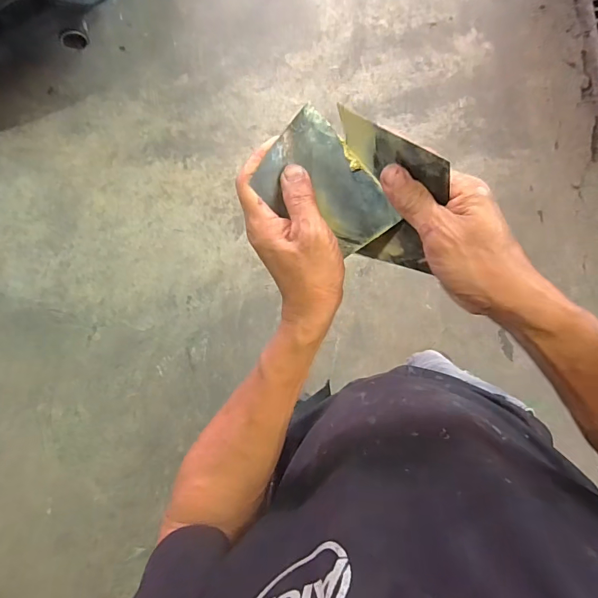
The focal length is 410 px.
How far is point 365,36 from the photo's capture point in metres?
1.577

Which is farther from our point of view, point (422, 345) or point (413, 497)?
point (422, 345)

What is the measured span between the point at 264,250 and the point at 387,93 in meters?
1.450

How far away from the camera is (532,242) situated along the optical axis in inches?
54.81

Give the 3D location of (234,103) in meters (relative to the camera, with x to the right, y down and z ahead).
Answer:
(-0.245, -0.743, 1.569)

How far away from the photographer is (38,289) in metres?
1.538

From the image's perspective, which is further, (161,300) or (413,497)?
(161,300)

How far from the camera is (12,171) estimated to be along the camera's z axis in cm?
169.4

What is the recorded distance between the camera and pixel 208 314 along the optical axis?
146.1 cm

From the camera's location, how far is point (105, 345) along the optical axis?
150.7 cm

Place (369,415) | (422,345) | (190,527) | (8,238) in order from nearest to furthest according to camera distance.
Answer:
(190,527), (369,415), (422,345), (8,238)

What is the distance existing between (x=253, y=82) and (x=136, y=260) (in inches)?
32.14

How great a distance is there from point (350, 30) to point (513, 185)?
85.6 cm

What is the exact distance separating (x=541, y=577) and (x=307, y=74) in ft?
5.548

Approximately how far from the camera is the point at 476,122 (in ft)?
4.853

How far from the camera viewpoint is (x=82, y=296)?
1.512 meters

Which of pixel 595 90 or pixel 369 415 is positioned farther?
pixel 595 90

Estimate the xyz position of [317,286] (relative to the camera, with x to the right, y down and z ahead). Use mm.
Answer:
(15, -10, 324)

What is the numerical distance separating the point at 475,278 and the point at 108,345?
1481 mm

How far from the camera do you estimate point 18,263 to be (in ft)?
5.110

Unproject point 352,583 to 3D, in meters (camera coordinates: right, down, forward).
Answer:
(0.030, 0.159, 0.231)

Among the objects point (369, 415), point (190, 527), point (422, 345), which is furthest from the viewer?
point (422, 345)

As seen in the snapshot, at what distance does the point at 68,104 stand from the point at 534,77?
182.3 cm
